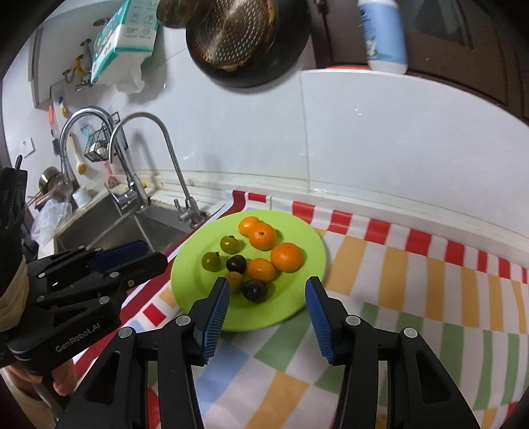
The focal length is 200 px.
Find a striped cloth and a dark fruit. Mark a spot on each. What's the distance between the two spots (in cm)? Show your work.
Striped cloth: pixel (252, 392), depth: about 14.9 cm
Dark fruit: pixel (254, 291), depth: about 21.9 cm
Offset in the image plane: about 8.9 cm
Depth offset = 21.9 - 14.9 = 7.0 cm
Distance = sqrt(offset in the image plane^2 + depth offset^2) = sqrt(8.9^2 + 7.0^2) = 11.3 cm
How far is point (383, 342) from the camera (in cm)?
6.3
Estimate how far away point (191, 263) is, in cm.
28.6
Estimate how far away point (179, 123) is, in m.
0.397
